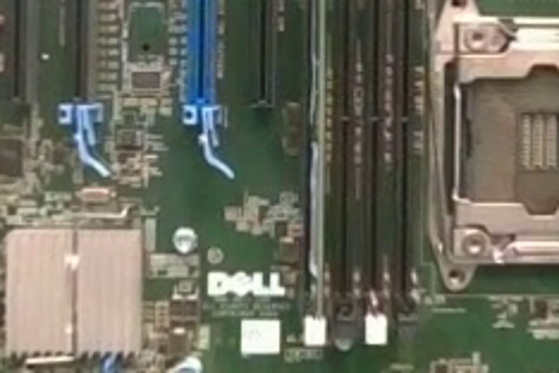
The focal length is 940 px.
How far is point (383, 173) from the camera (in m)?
0.33
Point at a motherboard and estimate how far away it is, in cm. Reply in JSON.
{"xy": [280, 25], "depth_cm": 32.8}
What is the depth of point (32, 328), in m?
0.32
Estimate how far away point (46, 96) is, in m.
0.33
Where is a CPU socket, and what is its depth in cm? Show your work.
Pixel: (533, 94)
Edge pixels: (539, 17), (539, 264)
Apparent span = 264 - 17 = 247 px
Actual span ~ 8.5 cm
Distance from the camera = focal length * actual span / apparent span = 940 * 8.5 / 247 = 32.3 cm
